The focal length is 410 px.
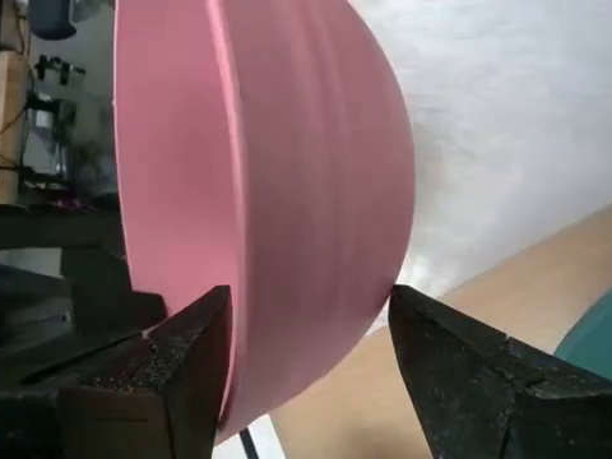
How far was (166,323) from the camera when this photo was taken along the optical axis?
3.13 inches

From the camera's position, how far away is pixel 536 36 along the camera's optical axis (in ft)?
1.14

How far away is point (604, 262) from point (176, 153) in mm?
199

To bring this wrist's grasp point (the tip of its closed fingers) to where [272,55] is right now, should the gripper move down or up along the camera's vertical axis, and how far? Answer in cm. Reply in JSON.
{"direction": "up", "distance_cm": 5.2}

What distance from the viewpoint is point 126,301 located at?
6.41 inches

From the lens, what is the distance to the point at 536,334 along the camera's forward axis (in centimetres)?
21.1

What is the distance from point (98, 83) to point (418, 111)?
266.2 centimetres

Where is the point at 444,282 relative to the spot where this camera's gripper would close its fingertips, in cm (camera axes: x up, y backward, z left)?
(-2.9, -28.3, -12.6)

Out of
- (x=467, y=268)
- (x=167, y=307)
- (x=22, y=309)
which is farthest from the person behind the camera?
(x=467, y=268)

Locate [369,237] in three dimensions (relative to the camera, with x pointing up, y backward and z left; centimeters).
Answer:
(-0.2, -9.9, -1.5)

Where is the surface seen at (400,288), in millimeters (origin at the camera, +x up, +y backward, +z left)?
(-15, -105, -23)

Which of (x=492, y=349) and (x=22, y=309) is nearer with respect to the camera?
(x=492, y=349)

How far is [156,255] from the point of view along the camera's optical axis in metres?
0.18

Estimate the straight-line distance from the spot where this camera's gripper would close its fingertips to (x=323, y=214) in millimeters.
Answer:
35

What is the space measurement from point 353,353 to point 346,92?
221 millimetres

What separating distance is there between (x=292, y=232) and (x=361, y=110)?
3.6 cm

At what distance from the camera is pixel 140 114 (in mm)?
172

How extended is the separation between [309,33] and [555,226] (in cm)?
32.1

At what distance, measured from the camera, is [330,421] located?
0.949 feet

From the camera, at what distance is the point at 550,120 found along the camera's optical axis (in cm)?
34.1

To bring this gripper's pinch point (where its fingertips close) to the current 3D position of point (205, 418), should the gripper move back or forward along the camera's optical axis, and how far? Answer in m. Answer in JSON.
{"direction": "back", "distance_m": 0.035}

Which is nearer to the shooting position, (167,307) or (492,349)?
(492,349)

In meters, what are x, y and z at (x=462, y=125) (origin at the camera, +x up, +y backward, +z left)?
(0.094, -0.384, -0.140)

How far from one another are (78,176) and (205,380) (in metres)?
2.60

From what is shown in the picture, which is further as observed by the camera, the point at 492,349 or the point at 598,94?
the point at 598,94

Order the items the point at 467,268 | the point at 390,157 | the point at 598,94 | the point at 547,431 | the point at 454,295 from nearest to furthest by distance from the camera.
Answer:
1. the point at 547,431
2. the point at 390,157
3. the point at 454,295
4. the point at 598,94
5. the point at 467,268

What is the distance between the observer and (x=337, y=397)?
0.940ft
